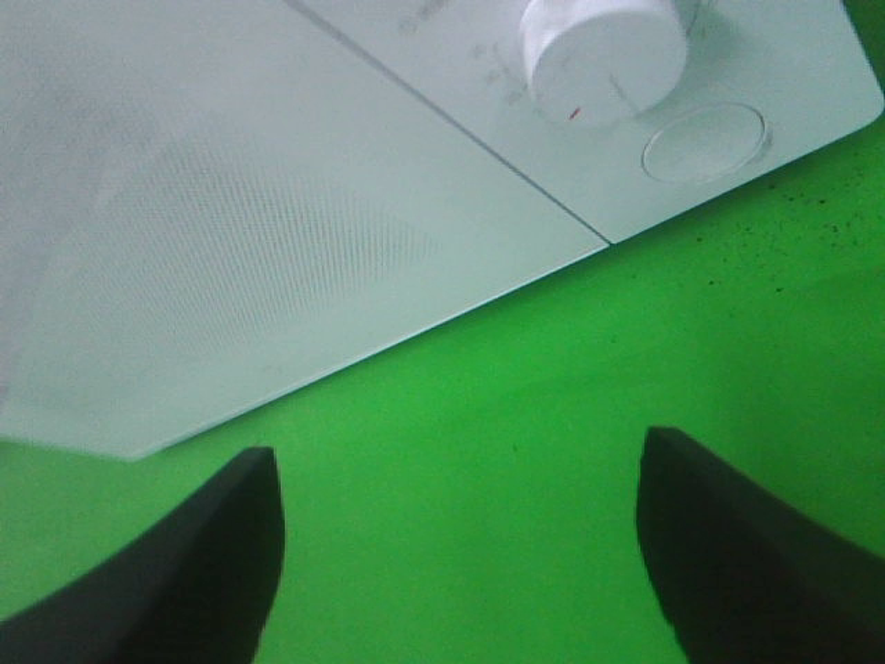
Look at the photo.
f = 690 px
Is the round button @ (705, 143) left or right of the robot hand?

right

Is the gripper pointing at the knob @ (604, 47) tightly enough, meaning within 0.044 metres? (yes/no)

no

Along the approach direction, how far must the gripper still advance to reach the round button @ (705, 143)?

about 0.11 metres

